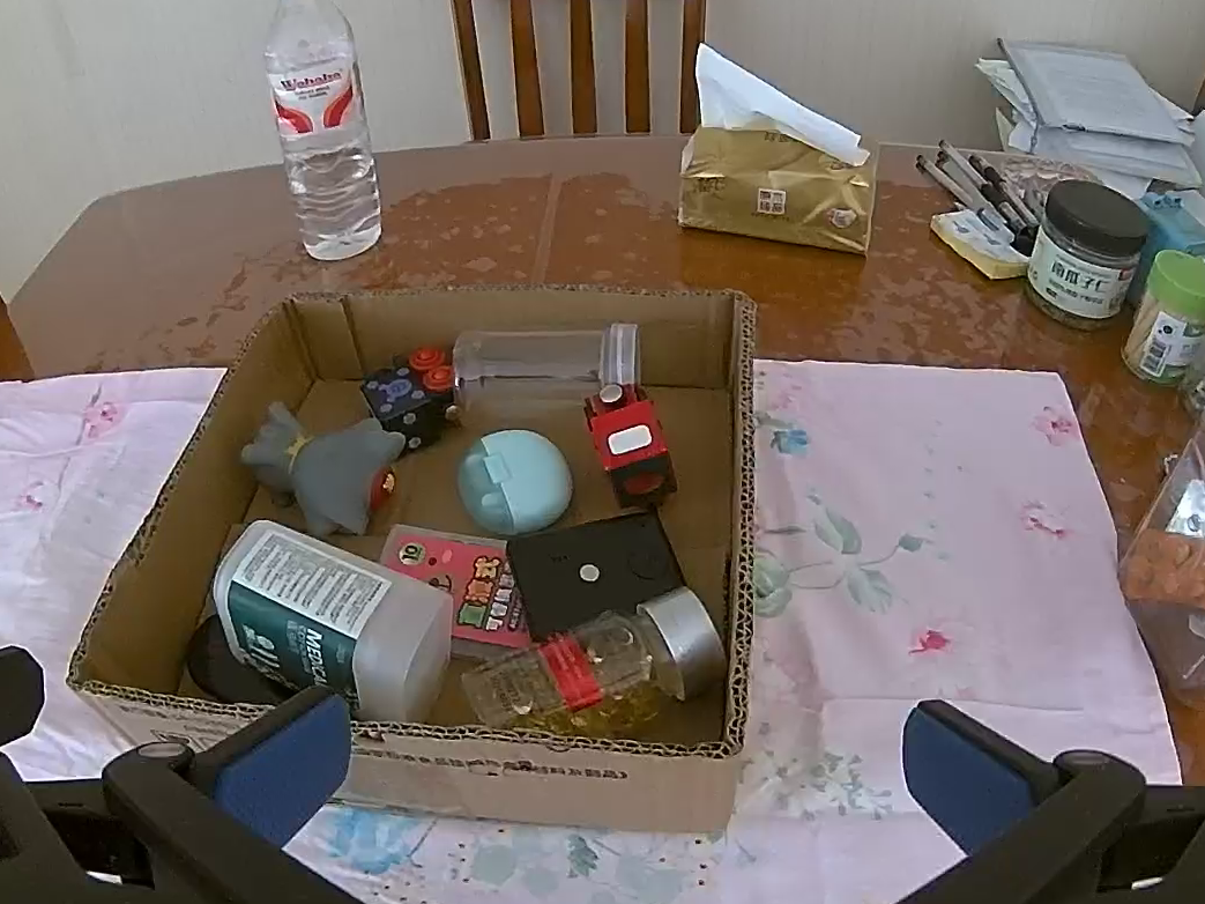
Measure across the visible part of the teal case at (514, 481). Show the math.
Physical size ≈ 5.3 cm
Edge pixels: (458, 493), (570, 471)
Size in pixels = √((570 - 458)² + (493 - 471)²) = 114 px
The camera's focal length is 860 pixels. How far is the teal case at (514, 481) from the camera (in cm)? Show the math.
Depth = focal length × physical size / size in pixels = 860 × 5.3 / 114 = 40.0 cm
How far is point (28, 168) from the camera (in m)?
1.27
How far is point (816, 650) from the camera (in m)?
0.36
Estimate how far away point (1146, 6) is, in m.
1.07
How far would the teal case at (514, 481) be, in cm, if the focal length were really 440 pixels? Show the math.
Depth = focal length × physical size / size in pixels = 440 × 5.3 / 114 = 20.5 cm
